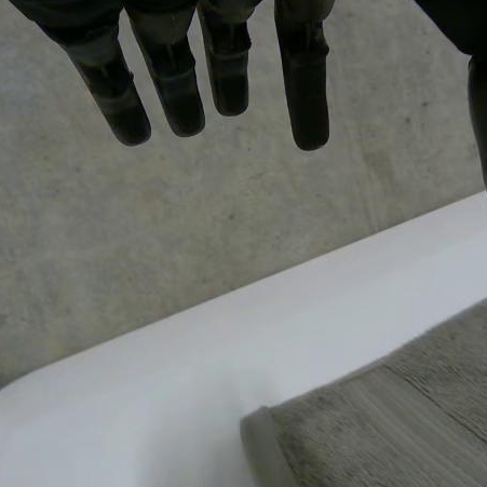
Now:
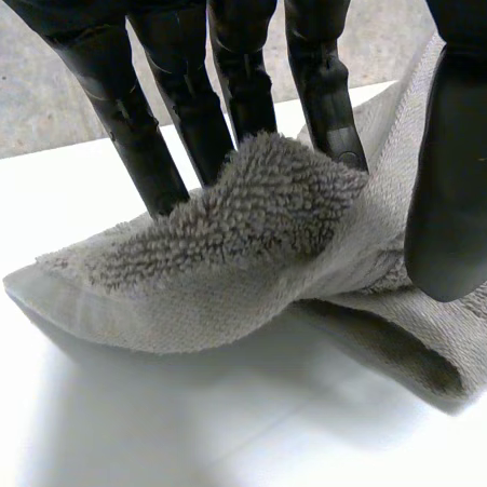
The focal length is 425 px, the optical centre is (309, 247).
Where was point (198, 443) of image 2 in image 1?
out of view
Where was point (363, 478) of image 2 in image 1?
out of view
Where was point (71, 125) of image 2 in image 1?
[359, 224]
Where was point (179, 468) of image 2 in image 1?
out of view
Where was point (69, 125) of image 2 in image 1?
[357, 224]
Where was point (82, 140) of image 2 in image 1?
[366, 235]
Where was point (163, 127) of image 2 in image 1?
[427, 215]
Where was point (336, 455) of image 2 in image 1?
out of view
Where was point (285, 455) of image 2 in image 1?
out of view
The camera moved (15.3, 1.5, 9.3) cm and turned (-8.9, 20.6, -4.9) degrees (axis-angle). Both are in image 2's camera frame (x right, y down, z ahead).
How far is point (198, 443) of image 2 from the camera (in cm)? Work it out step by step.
In image 1: out of view, so can't triangulate
Depth by eye ≈ 18.4 cm
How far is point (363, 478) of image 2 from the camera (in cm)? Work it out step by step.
In image 1: out of view, so can't triangulate
Depth by eye ≈ 17.3 cm
